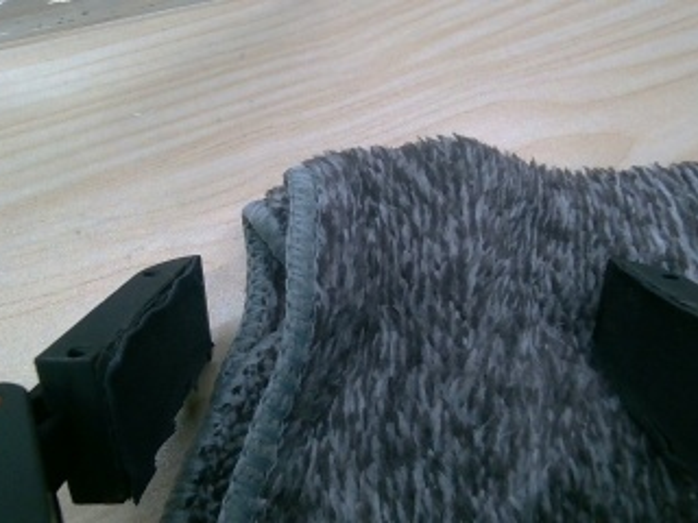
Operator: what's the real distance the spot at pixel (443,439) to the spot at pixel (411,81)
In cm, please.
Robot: about 10.9 cm
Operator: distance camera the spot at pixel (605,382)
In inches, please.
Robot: about 3.1 in
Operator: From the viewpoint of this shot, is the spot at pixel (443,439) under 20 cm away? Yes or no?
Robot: yes
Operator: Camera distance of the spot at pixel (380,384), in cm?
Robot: about 8.0 cm
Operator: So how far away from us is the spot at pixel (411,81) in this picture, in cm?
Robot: about 14.4 cm
